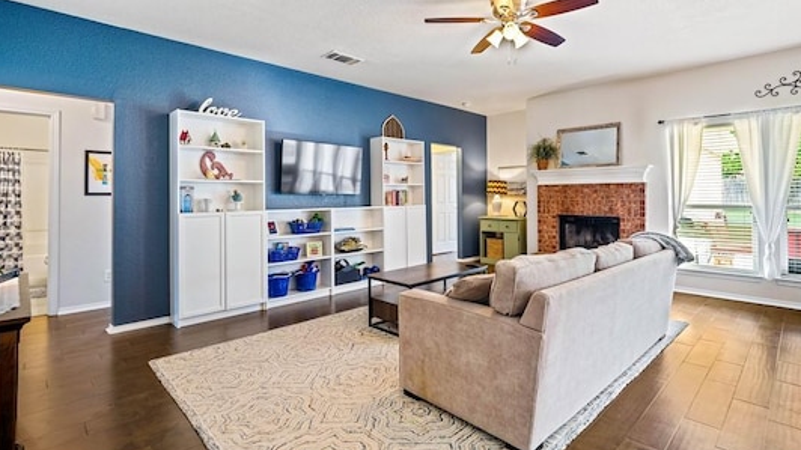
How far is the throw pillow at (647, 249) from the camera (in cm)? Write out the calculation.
Opposite edges: (633, 247), (662, 247)
Actual span ~ 22.8 cm
Apparent span = 662 - 633 = 29 px
Focal length ~ 400 px
Distance from the camera = focal length * actual span / apparent span = 400 * 22.8 / 29 = 314.5 cm
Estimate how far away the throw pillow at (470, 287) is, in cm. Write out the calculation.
Opposite edges: (446, 291), (490, 291)
Actual span ~ 24.5 cm
Apparent span = 490 - 446 = 44 px
Distance from the camera = focal length * actual span / apparent span = 400 * 24.5 / 44 = 222.7 cm
